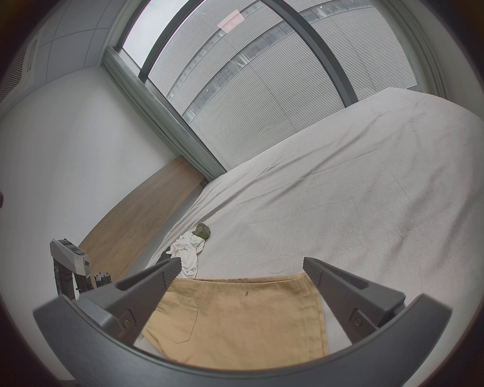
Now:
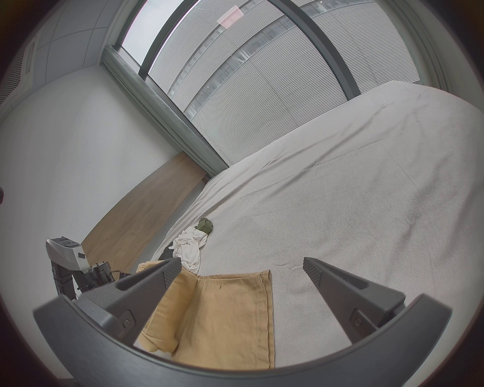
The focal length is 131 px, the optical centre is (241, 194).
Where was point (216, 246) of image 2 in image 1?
[213, 253]
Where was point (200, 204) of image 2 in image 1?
[197, 209]
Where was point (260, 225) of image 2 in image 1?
[256, 233]
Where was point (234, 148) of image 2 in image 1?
[232, 152]
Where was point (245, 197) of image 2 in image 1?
[242, 204]
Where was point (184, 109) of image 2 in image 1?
[182, 113]
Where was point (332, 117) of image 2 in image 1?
[329, 124]
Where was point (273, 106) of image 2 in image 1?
[271, 112]
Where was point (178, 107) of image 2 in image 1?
[176, 110]
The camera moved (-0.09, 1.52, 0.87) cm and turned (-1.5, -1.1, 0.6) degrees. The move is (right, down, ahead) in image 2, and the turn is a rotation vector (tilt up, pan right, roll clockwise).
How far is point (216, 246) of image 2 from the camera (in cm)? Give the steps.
Same point in image 1: (213, 253)
Lens distortion: small
Corrected for the turn = (213, 253) rotated by (1.5, 1.1, -0.6) degrees = (217, 249)
Shift in y = 249 - 246 = 3 px, too small to triangulate
Estimated depth ≈ 43.5 cm
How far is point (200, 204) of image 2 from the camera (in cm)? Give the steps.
Same point in image 1: (197, 209)
Lens distortion: small
Corrected for the turn = (197, 209) rotated by (1.5, 1.1, -0.6) degrees = (200, 206)
Shift in y = 206 - 204 = 2 px, too small to triangulate
Estimated depth ≈ 96.3 cm
